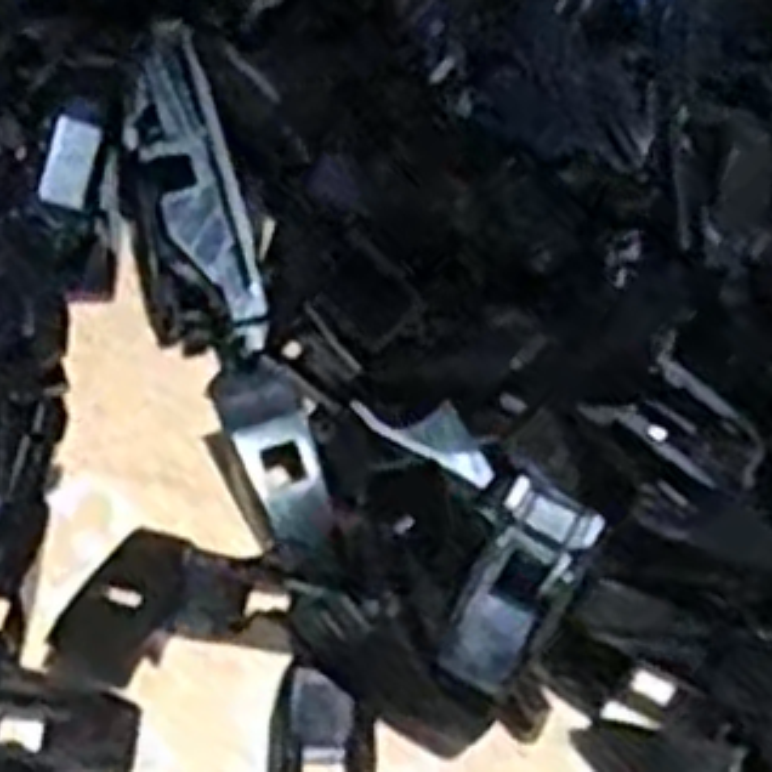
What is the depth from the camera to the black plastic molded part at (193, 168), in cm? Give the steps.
Opposite edges: (180, 25), (241, 353)
Real span parallel to the image plane ~ 7.8 cm
Span in the image = sqrt((241 - 180)**2 + (353 - 25)**2) = 334 px
Focal length ~ 1440 px
Distance from the camera = focal length * real span / span in the image = 1440 * 7.8 / 334 = 33.6 cm
